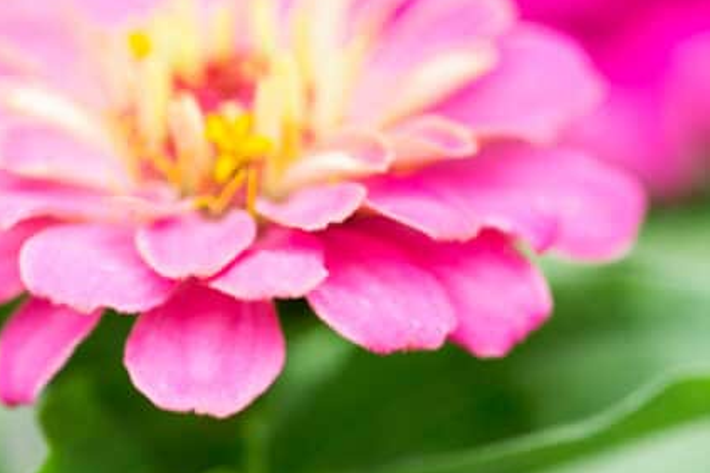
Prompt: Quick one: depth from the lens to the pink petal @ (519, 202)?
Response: 8.7 in

